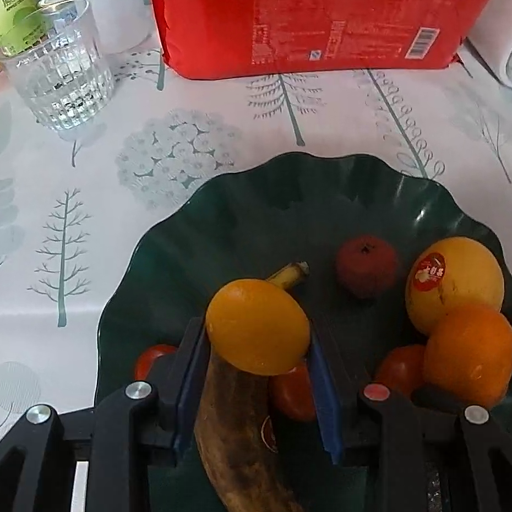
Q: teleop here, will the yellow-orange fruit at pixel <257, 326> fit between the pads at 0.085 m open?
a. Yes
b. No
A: a
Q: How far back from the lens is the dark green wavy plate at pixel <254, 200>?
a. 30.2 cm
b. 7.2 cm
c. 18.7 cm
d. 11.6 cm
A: c
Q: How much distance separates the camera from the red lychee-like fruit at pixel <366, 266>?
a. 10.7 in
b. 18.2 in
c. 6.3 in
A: c
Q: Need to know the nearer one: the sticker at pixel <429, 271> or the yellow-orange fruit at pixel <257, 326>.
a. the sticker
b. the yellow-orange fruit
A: b
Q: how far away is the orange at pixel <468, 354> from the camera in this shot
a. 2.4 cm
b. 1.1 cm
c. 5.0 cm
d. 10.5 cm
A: d
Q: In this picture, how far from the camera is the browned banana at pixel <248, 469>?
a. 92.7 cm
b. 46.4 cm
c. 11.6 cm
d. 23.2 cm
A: c
